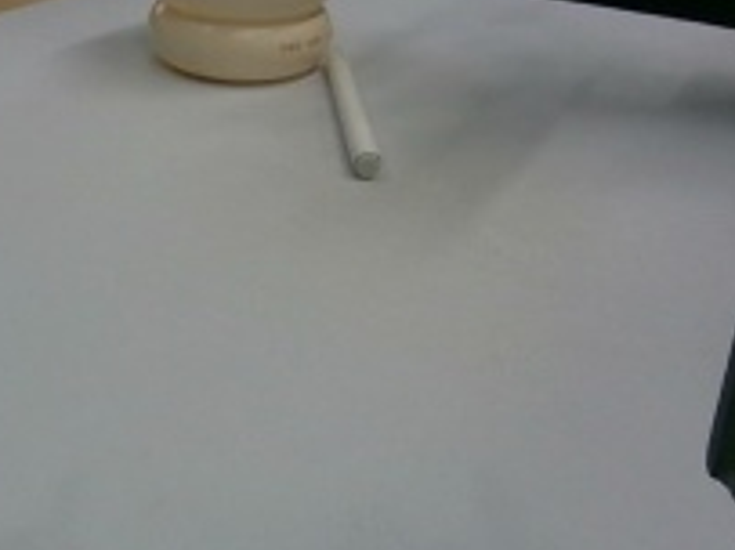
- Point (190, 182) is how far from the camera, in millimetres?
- 324 mm
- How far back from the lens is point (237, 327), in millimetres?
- 247 mm
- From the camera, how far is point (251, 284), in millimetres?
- 268 mm
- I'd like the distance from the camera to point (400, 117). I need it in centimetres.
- 40.4 cm
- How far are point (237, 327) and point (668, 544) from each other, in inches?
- 5.2 in
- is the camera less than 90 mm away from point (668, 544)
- No
